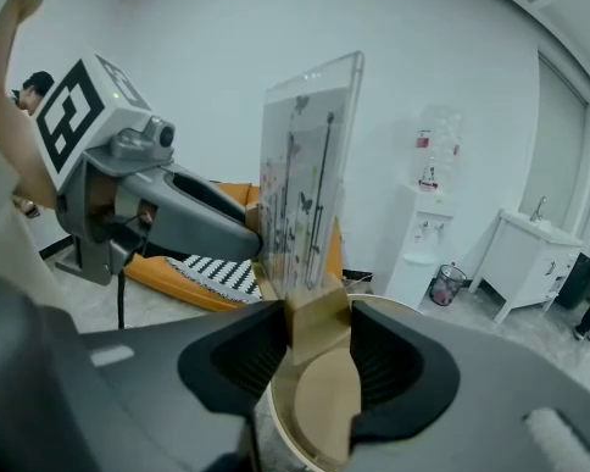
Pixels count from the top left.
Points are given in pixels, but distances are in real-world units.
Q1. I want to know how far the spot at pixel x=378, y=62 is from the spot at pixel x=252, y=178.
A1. 110.1 cm.

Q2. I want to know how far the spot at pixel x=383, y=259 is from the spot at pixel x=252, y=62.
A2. 156.2 cm.

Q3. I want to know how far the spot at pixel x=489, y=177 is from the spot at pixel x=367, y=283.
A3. 123.4 cm.

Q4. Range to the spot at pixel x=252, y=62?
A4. 87.2 cm.

